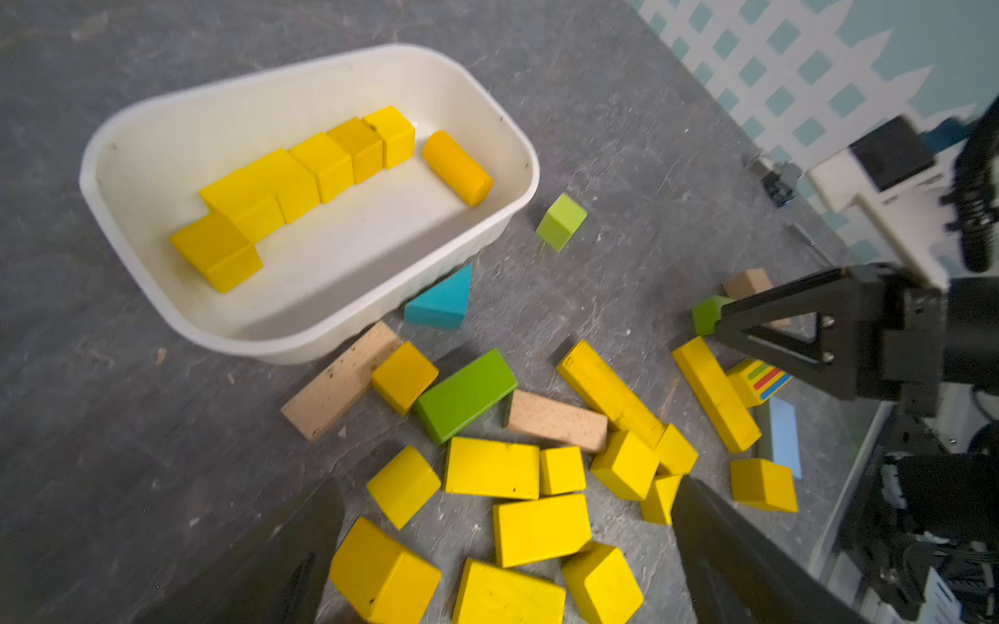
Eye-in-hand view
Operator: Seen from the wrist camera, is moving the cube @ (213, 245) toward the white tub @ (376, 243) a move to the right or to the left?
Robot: right
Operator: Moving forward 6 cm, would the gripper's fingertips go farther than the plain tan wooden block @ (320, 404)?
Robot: nope
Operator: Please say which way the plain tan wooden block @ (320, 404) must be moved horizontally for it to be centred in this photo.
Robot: right
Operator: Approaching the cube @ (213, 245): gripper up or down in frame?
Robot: up
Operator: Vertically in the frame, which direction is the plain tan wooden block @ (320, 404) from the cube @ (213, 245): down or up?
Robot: down
